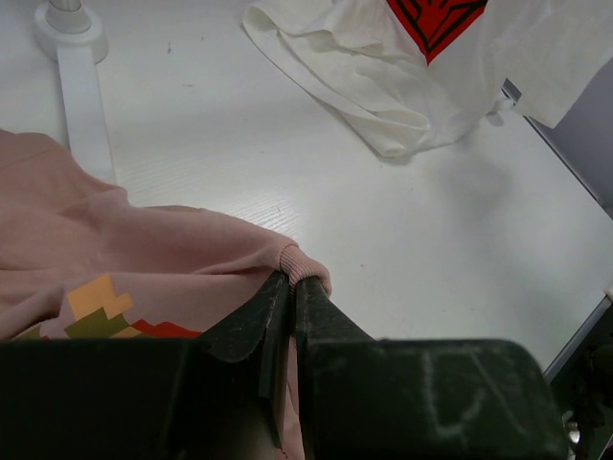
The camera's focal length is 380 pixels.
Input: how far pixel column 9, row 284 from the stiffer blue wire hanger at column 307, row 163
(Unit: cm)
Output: not in view
